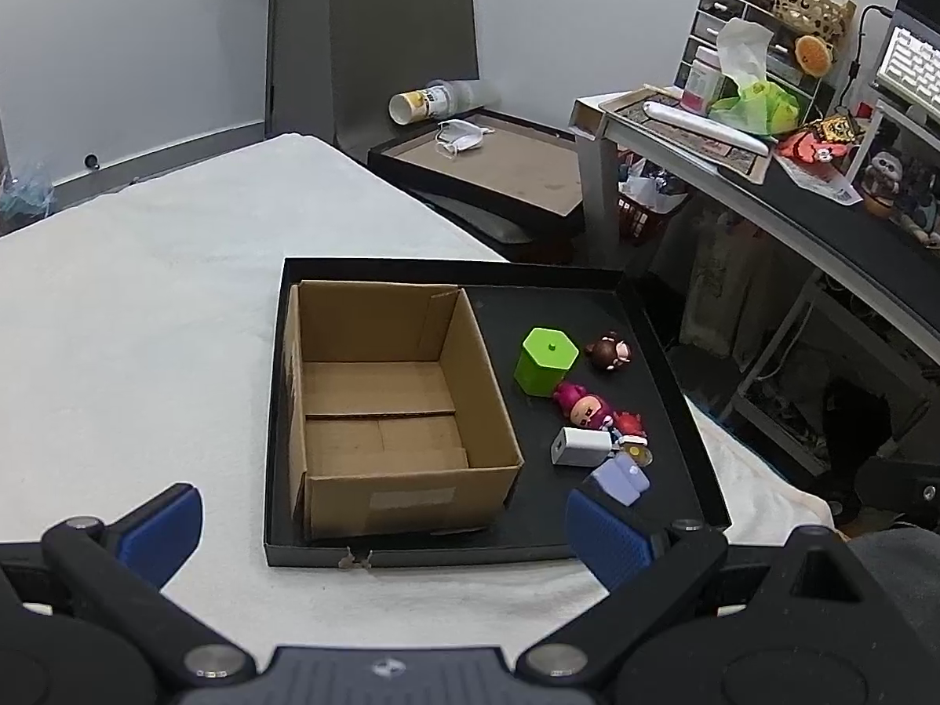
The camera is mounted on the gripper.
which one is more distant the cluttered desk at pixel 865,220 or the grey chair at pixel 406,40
The grey chair sits farther back.
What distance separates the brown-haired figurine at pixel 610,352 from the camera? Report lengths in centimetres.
The camera is 58.6 cm from the brown-haired figurine at pixel 610,352.
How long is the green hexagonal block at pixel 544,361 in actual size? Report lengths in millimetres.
It's 72 mm long.
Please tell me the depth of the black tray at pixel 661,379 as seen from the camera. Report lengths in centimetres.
I'd estimate 58.8 cm.
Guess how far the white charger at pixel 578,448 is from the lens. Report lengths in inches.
Looks like 19.4 in.
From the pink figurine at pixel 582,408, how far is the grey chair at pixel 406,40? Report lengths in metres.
It's about 0.852 m.
